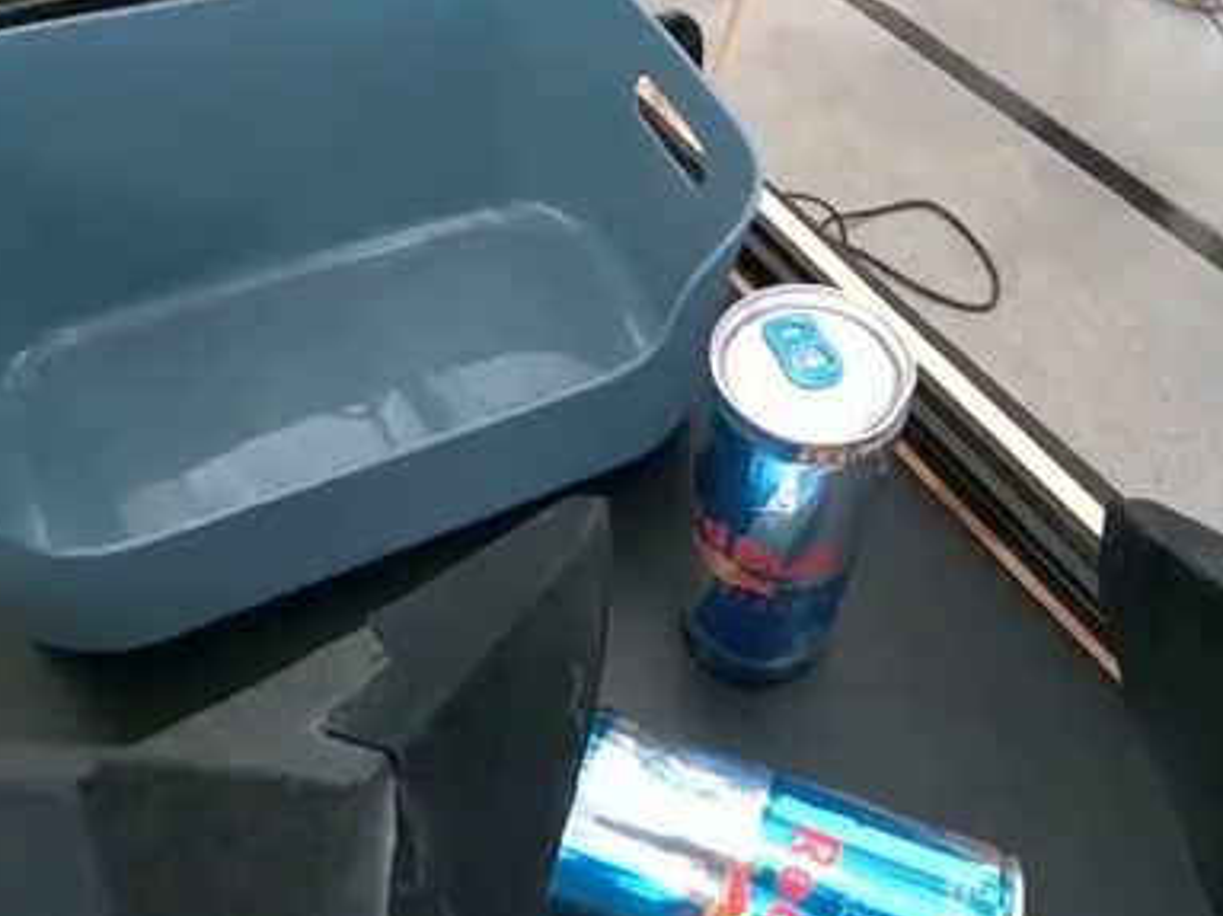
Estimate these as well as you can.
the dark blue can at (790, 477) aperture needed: 4.6 cm
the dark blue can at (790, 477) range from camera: 25.6 cm
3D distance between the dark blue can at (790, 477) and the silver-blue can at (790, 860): 9.8 cm
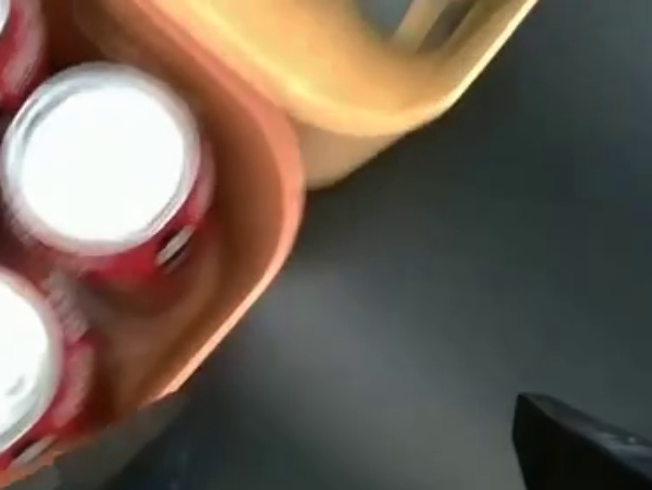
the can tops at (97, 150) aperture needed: 5.9 cm
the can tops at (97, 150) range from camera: 16.9 cm
